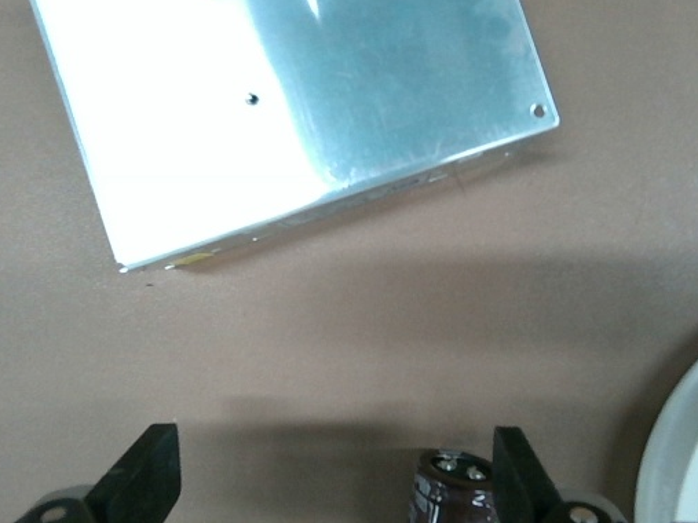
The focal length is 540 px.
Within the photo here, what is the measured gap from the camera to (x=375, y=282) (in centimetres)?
18.6

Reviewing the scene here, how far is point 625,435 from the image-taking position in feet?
0.600

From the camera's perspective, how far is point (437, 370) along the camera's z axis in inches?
7.33

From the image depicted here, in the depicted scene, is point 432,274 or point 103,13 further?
point 432,274

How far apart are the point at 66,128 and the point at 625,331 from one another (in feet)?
0.685

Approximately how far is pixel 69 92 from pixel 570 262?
16.6cm

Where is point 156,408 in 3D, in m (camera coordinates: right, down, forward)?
(-0.068, 0.052, 0.190)

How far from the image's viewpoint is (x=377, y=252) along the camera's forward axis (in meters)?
0.186

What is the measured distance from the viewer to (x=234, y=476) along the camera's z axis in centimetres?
18.9

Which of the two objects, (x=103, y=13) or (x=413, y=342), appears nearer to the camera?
(x=103, y=13)

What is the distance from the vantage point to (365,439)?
188mm

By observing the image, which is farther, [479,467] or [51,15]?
[479,467]

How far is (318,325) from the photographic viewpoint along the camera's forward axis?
0.615 feet

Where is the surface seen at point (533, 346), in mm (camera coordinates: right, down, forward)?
(65, 30, 184)

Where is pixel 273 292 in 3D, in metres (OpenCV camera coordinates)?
(-0.026, 0.011, 0.188)

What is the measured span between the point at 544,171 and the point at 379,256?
65 mm

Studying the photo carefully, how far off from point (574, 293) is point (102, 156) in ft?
0.515

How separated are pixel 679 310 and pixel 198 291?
168 millimetres

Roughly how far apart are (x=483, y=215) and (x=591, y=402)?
0.076m

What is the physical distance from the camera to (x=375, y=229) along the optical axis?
186 mm

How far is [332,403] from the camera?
0.188m
